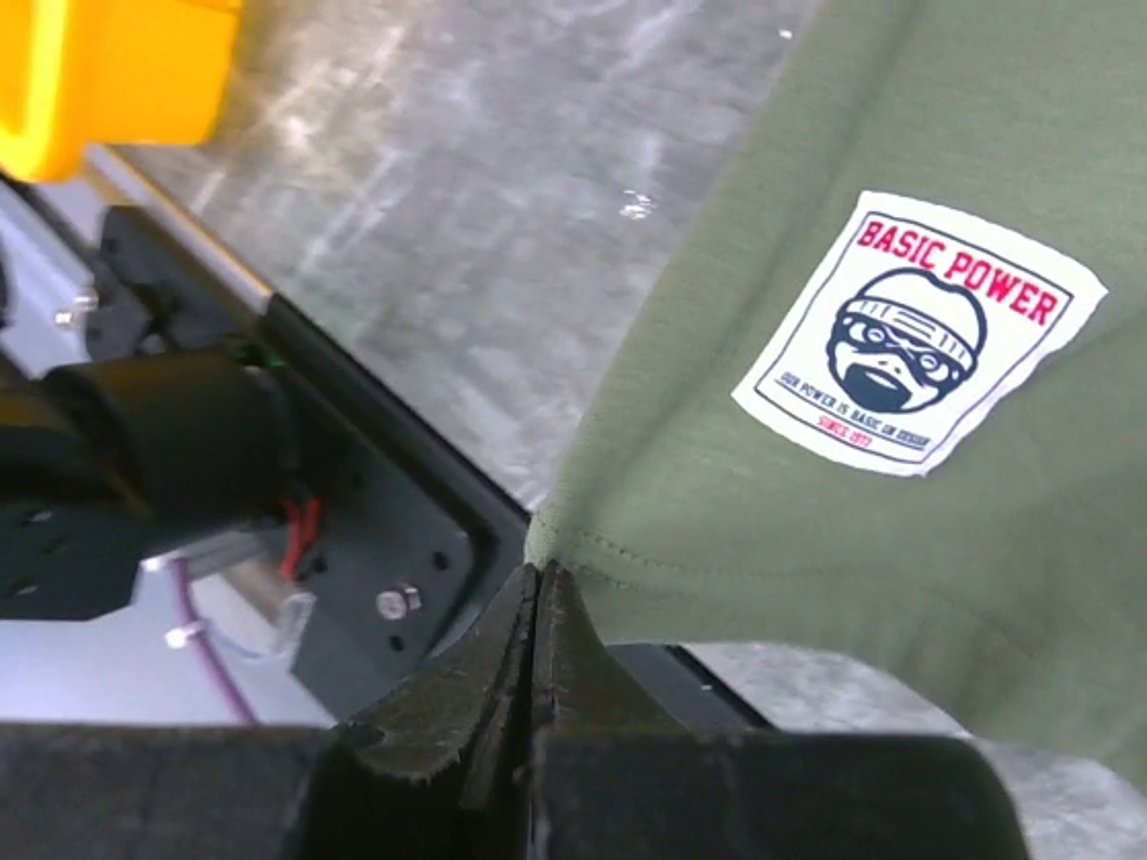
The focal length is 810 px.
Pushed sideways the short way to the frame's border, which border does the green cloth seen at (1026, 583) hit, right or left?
Right
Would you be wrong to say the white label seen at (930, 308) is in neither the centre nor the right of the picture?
Yes
